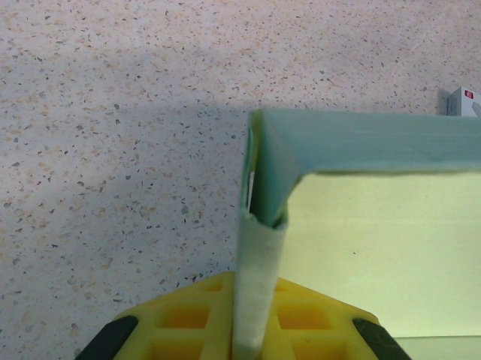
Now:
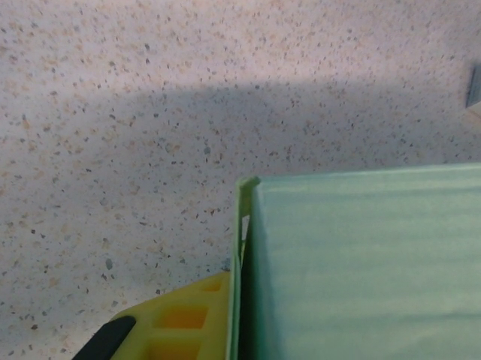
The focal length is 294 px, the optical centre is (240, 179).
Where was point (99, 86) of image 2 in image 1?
[66, 152]
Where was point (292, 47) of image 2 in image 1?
[266, 93]
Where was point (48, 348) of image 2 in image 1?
out of view
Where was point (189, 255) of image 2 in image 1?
hidden
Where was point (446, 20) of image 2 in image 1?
[412, 54]
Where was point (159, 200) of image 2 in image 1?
[135, 271]
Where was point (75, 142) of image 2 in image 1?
[40, 215]
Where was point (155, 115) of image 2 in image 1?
[127, 177]
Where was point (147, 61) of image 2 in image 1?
[117, 121]
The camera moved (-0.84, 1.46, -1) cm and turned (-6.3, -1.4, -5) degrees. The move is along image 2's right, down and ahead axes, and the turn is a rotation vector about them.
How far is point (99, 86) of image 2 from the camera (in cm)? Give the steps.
In image 1: (66, 152)
Lens distortion: small
Corrected for the turn = (66, 152) rotated by (6.3, 1.4, 5) degrees = (77, 105)
Parallax in x = 77 − 99 = -22 px
Pixels from centre = 77 − 240 = -163 px
Depth = (focal length × move right − pixels from centre × move ahead) / parallax = (294 × (-0.84) − (-163) × (-1)) / (-22) = (-246.96 − 163) / (-22) = -409.96 / (-22) = 18.6 cm
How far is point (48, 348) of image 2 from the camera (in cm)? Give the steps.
In image 1: out of view, so can't triangulate
Depth ≈ 13.6 cm
